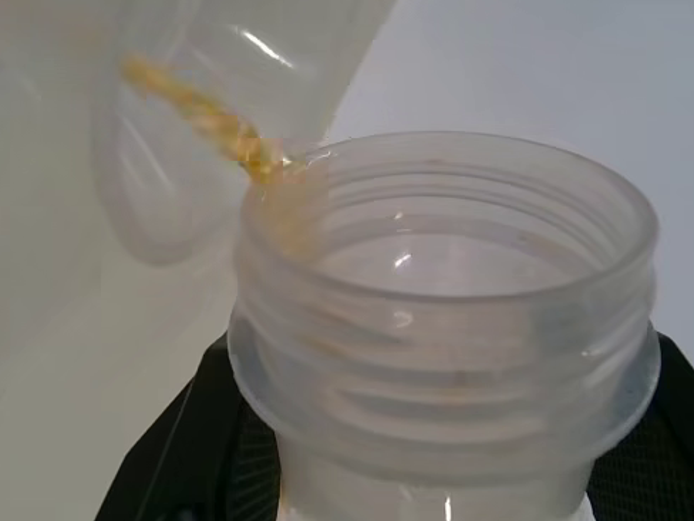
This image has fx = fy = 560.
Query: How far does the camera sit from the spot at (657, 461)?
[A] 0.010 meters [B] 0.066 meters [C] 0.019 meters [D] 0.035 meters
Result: B
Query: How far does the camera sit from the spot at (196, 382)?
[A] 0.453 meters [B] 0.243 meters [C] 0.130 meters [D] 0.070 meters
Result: D
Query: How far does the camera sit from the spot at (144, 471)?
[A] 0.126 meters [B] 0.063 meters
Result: B
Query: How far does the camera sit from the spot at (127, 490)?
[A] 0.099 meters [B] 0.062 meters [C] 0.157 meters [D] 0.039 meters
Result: B
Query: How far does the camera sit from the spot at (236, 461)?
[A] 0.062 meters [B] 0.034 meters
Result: A
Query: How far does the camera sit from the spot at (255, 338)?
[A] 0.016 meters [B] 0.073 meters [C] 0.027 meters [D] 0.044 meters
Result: B
